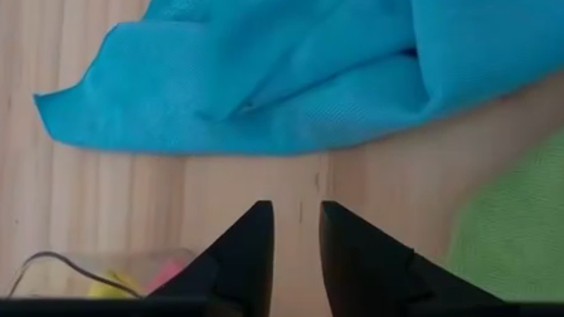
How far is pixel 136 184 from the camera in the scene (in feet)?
1.02

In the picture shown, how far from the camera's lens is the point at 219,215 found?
281 mm

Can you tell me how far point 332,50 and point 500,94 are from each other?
0.312 feet

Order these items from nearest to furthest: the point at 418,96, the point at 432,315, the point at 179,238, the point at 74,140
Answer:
the point at 432,315 < the point at 418,96 < the point at 179,238 < the point at 74,140

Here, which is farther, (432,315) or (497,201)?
(497,201)

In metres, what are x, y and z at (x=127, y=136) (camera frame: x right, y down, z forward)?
(-0.119, -0.017, 0.310)

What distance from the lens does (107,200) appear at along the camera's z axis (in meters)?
0.32

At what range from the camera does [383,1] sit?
0.24 meters

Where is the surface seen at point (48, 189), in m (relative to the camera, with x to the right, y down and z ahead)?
(-0.203, 0.027, 0.346)

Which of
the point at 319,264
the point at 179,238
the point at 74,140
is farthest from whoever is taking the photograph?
the point at 74,140

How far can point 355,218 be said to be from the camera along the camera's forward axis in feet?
0.31

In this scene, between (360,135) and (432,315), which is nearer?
(432,315)

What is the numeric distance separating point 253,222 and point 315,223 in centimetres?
17.0

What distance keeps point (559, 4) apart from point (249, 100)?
174 mm

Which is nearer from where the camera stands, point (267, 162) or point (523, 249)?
point (523, 249)

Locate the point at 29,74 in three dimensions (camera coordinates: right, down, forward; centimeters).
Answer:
(-23.7, -7.8, 36.9)

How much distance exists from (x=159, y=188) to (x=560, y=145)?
24.8 cm

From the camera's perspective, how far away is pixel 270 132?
10.46 inches

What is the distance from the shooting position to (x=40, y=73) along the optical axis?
36.3cm

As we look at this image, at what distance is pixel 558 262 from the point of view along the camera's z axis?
0.611 ft

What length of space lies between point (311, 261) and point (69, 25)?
0.29 m

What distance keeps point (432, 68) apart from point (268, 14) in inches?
4.60

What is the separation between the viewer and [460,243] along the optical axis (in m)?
0.21
